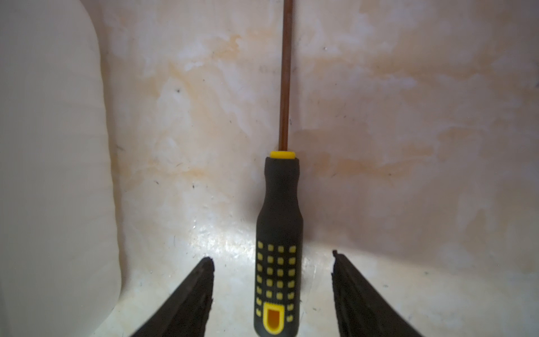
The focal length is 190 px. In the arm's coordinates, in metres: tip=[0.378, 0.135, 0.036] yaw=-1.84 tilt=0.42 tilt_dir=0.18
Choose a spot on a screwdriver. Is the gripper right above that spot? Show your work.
Screwdriver: pixel (278, 233)
Spot straight below the gripper: (269, 275)
Offset right in the image ~ 0.005 m
Offset up in the image ~ 0.021 m
Image right, in the arm's axes = (cos(yaw), sin(yaw)) = (cos(-1.84), sin(-1.84)) = (-0.266, -0.964)
Image up, in the arm's axes = (-sin(yaw), cos(yaw)) = (0.964, -0.266)
Move = offset right * image right + offset up * image up = 0.005 * (-0.266, -0.964) + 0.021 * (0.964, -0.266) = (0.019, -0.010) m
Goal = tip + move = (0.378, 0.135) + (0.019, -0.010) = (0.397, 0.125) m
Distance to move = sqrt(0.019**2 + (-0.010)**2) = 0.021 m
Lined up (within 0.02 m)? 0.021 >= 0.02, so no
